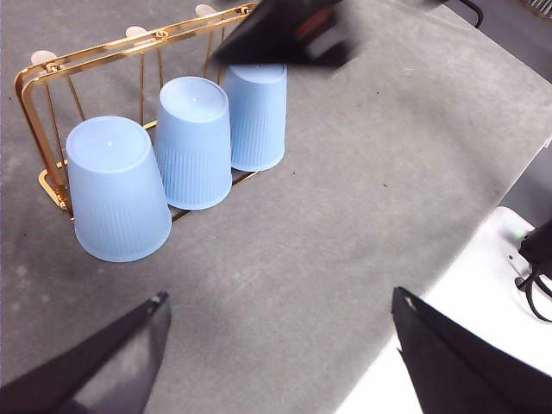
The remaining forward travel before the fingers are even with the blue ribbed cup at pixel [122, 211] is 17.6 cm.
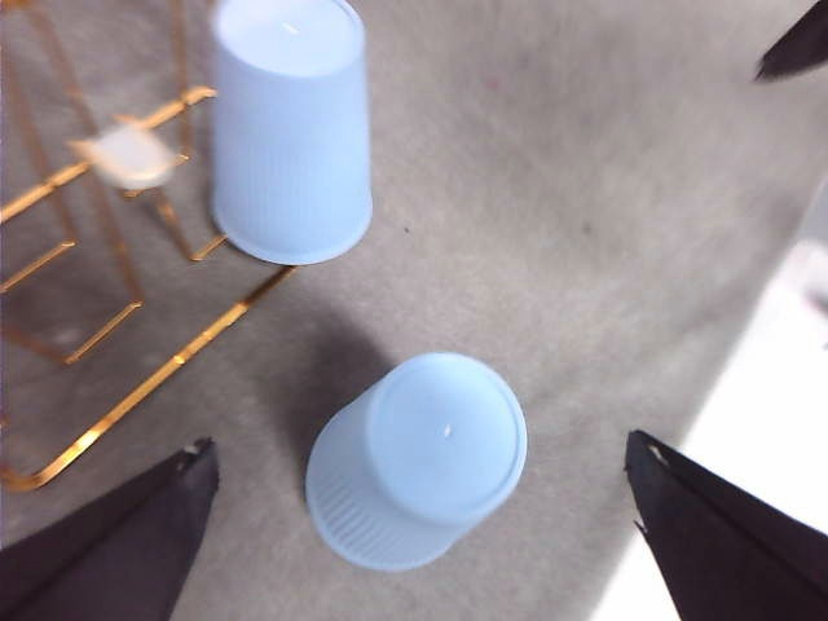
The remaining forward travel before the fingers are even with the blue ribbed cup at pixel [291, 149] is 14.5 cm.
